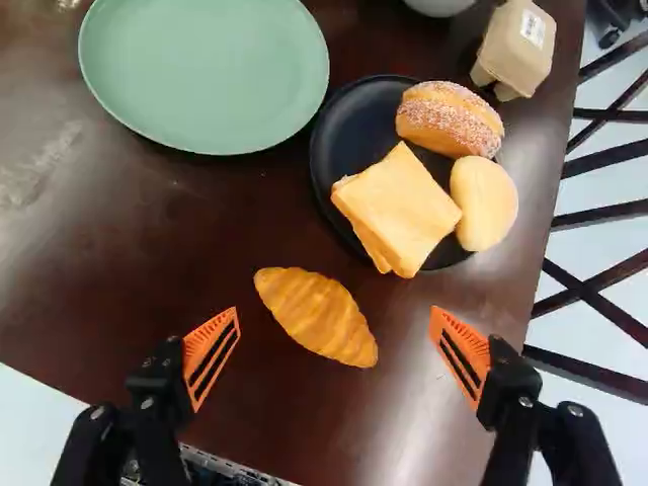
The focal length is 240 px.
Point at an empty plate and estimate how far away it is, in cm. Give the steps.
Pixel: (203, 72)
Edge pixels: (83, 77), (328, 77)
Apparent size = 328 - 83 = 245 px
Physical size: about 24.2 cm
Distance from the camera = focal length * physical size / apparent size = 240 * 24.2 / 245 = 23.7 cm
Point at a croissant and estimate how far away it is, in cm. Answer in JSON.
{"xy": [318, 317], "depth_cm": 21.2}
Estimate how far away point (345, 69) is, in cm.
31.4
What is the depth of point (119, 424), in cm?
9.9
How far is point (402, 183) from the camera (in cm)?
25.5
